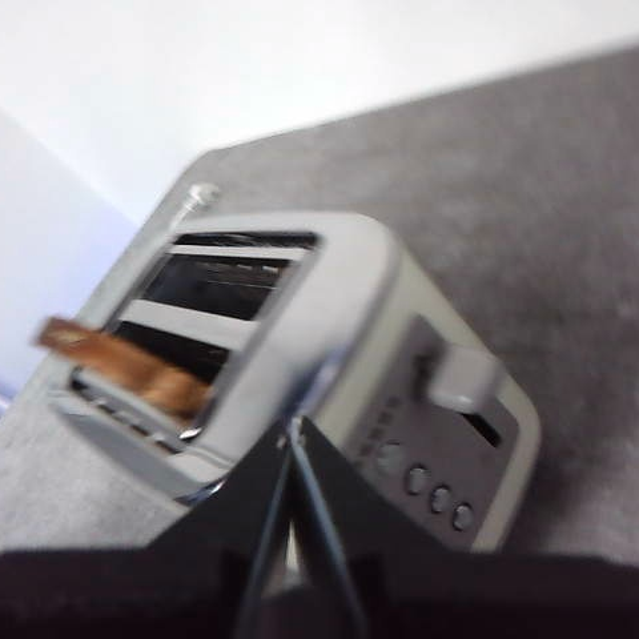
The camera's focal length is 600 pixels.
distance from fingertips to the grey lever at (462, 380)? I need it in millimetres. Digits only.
131
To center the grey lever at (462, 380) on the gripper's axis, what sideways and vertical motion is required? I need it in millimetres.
66 right, 36 down
